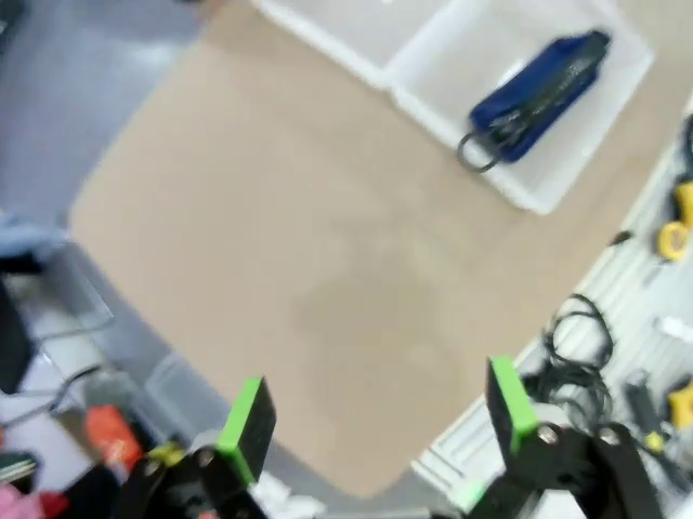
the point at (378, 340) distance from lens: 45.9cm
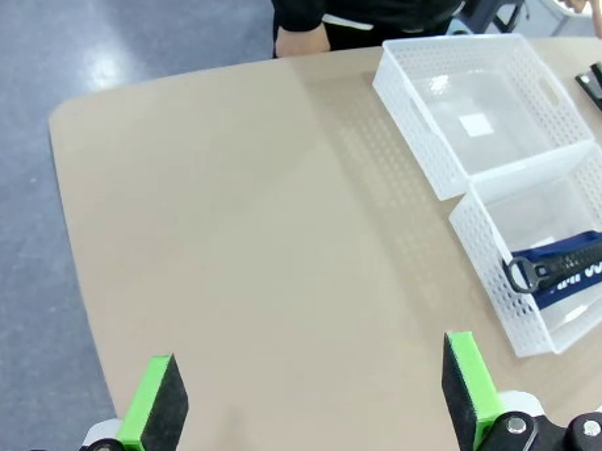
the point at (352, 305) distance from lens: 49.4cm
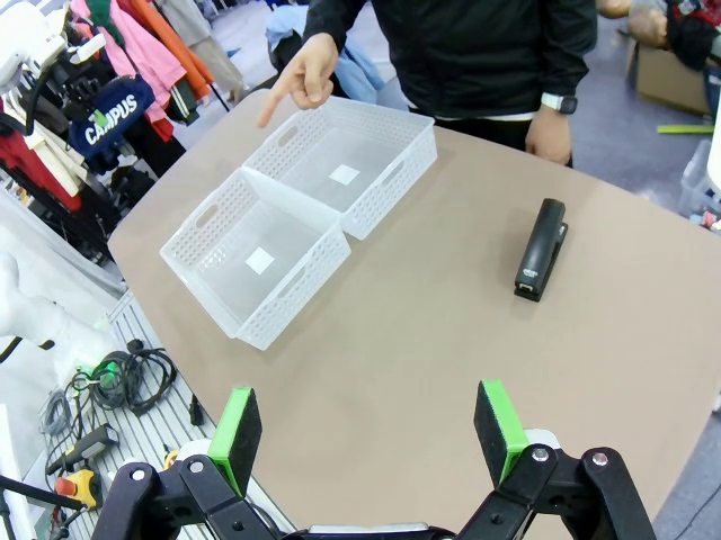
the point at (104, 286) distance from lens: 212.4cm
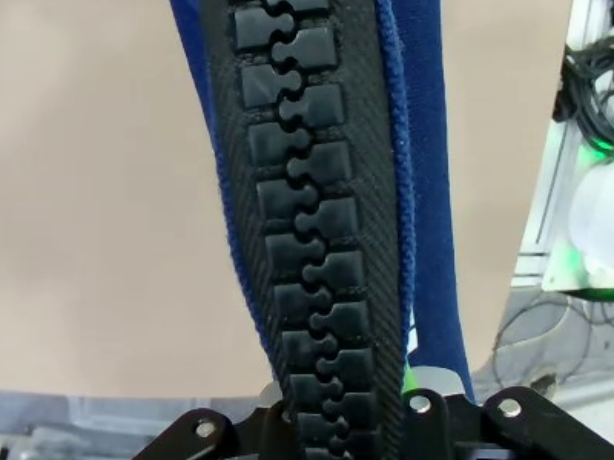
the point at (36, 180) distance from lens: 36.4cm
